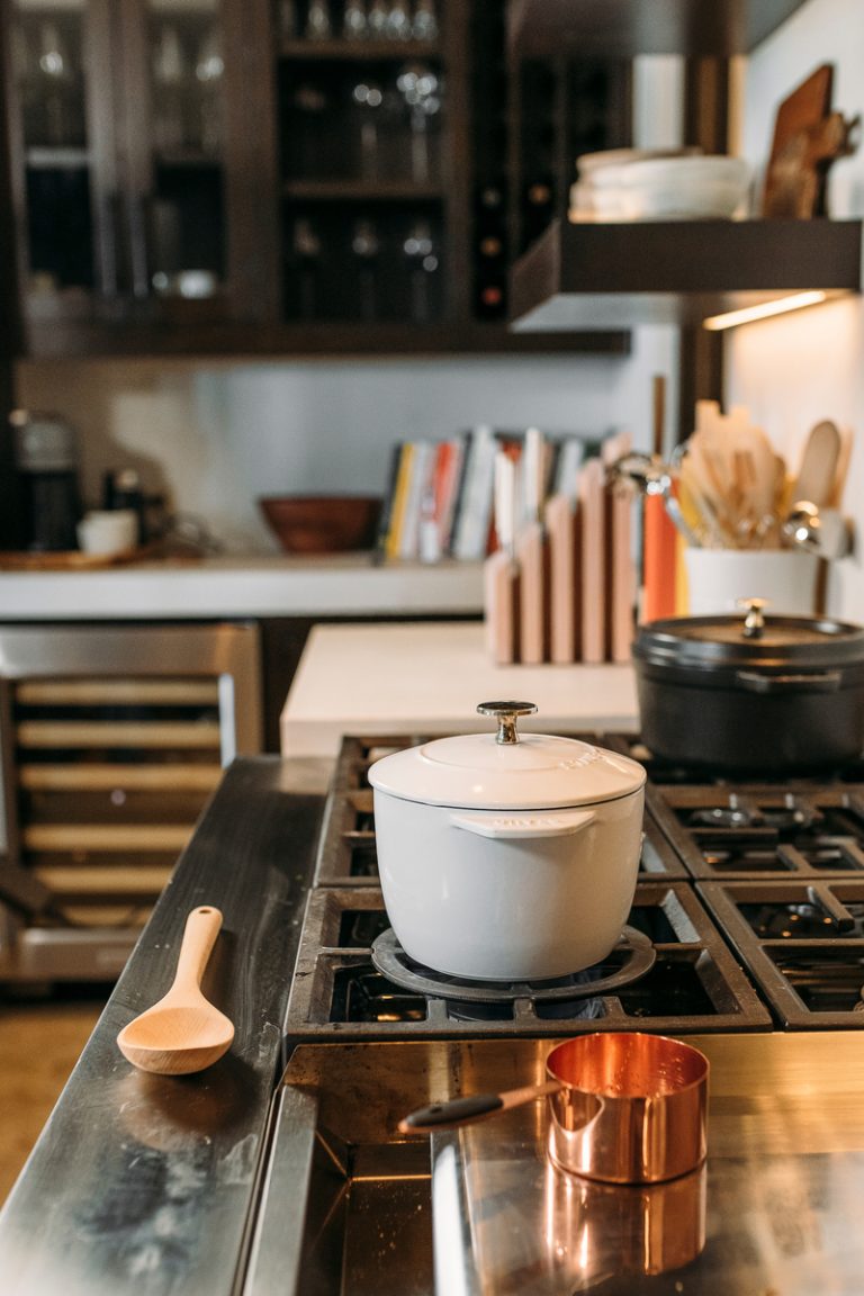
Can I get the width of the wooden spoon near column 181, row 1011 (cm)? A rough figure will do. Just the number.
6
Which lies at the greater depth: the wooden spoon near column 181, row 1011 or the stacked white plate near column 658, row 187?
stacked white plate
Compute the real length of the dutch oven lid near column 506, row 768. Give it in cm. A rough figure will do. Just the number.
21
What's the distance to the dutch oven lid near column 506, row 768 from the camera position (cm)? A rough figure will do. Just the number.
157
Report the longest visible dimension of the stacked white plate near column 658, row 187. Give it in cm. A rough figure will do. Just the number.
23
